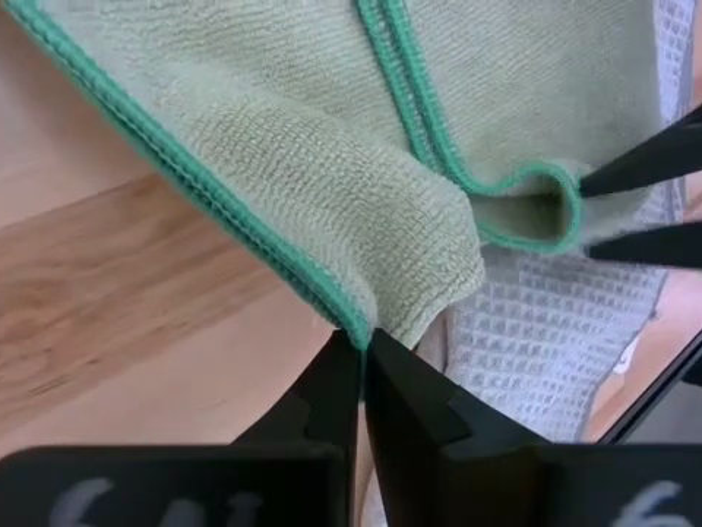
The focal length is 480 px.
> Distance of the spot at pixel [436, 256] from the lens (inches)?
Around 4.7 inches.
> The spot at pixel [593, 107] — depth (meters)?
It's roughly 0.220 meters from the lens.
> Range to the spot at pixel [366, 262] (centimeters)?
It's about 11.9 centimeters away.
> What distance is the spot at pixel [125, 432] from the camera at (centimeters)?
Estimated at 12.5 centimeters.
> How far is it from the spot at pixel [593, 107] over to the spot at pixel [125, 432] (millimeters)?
About 227 millimeters apart.
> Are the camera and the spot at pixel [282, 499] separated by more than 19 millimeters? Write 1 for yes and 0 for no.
1
